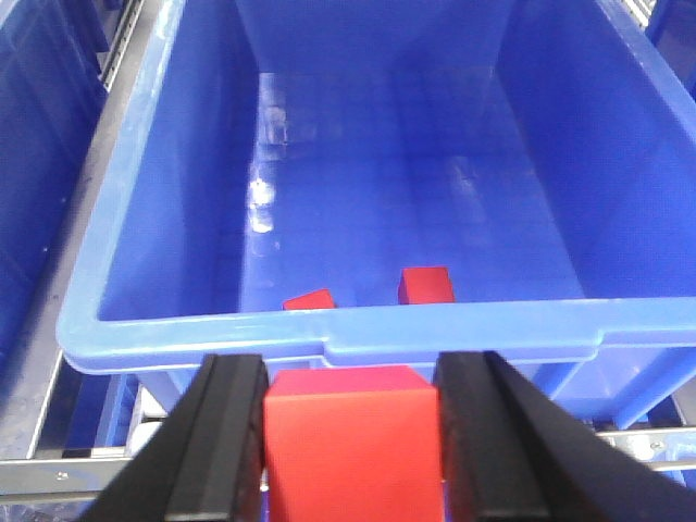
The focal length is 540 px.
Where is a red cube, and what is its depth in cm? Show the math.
Pixel: (353, 432)
Edges: (267, 449), (439, 443)
Apparent span = √((439 - 267)² + (449 - 443)²) = 172 px
Actual span ≈ 3.1 cm
Depth = focal length · actual span / apparent span = 540 · 3.1 / 172 = 9.7 cm
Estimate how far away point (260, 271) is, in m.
0.460
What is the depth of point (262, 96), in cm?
62.2
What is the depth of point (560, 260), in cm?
46.7
